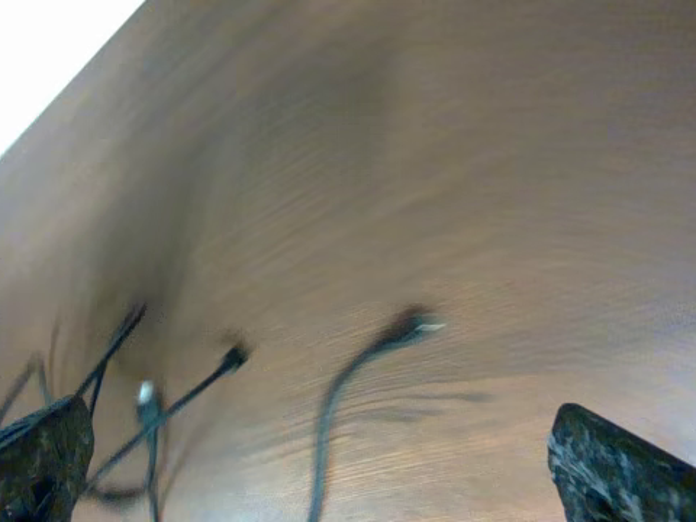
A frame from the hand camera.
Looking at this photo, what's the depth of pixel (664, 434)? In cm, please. 26.0 cm
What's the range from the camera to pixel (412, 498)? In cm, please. 32.3 cm
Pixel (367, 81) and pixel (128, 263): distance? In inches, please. 11.2 in
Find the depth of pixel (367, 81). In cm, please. 33.1 cm
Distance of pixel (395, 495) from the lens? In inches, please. 13.0 in
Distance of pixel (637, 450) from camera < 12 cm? Yes
